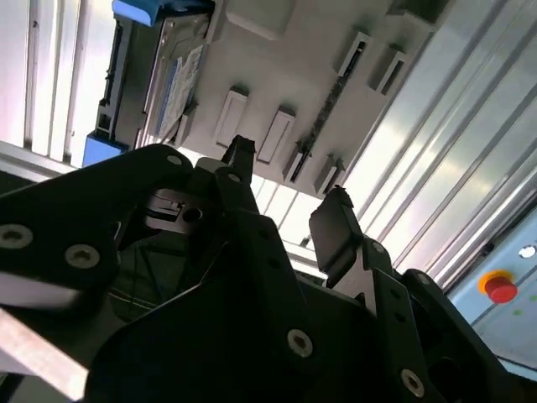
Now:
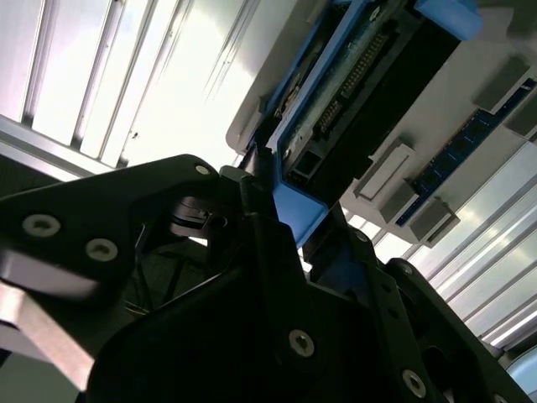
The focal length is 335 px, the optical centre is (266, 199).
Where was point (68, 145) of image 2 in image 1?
[22, 147]
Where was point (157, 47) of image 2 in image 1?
[71, 59]
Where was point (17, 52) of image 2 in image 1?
out of view
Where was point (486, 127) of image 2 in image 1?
[340, 87]
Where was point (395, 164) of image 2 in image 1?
[280, 129]
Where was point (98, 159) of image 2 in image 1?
[48, 156]
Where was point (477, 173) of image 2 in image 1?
[359, 129]
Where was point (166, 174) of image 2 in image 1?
on the gripper
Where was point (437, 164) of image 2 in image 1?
[316, 126]
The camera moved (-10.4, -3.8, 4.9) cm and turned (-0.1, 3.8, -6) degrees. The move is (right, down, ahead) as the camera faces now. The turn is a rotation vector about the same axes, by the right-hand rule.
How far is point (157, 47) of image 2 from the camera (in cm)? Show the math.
In image 1: (71, 59)
Lens distortion: small
With the camera's turn undone = (71, 59) rotated by (0.1, -3.8, 6) degrees = (57, 31)
Shift in x = 57 − 157 = -100 px
Pixels from centre = 57 − 266 = -209 px
Depth = (focal length × move right − pixels from centre × move ahead) / shift = (335 × (-10.4) − (-209) × 4.9) / (-100) = (-3484 − (-1024.1)) / (-100) = -2459.9 / (-100) = 24.6 cm
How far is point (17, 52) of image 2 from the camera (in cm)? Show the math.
In image 1: out of view, so can't triangulate
Estimated depth ≈ 24.2 cm
